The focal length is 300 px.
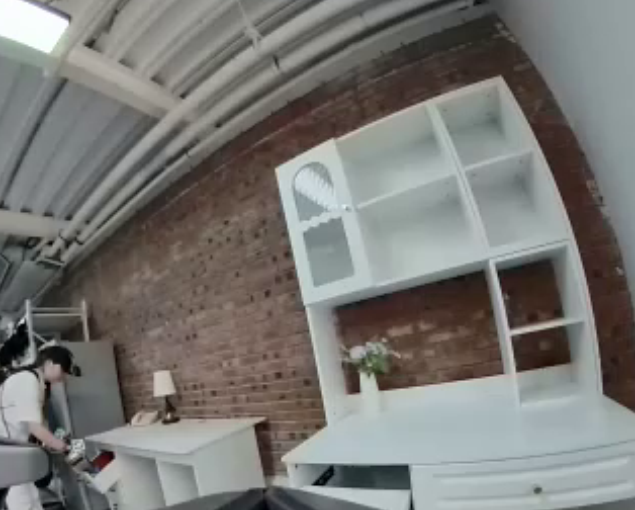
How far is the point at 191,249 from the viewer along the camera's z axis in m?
2.018

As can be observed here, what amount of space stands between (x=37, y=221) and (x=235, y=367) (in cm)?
256.9

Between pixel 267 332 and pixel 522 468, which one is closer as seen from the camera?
pixel 522 468

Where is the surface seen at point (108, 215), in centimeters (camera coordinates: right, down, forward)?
(-167.8, -40.5, 219.0)

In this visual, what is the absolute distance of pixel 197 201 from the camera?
2.073 meters

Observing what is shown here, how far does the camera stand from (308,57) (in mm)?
1552

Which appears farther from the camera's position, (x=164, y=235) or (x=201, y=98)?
(x=164, y=235)

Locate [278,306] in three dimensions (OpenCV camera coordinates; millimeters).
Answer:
(-215, 281, 1660)

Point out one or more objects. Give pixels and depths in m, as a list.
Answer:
- desk [486,432]: 0.737 m
- open drawer [358,476]: 0.957 m

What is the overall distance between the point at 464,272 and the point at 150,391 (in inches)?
90.04

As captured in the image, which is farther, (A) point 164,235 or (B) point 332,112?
(A) point 164,235

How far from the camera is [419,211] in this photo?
1.364 metres

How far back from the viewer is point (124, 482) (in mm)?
1247

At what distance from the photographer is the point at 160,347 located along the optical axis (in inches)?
79.27

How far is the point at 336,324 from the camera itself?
1.467m

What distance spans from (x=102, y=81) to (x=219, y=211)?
1.058m

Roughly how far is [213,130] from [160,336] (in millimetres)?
1514

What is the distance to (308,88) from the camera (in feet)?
5.960
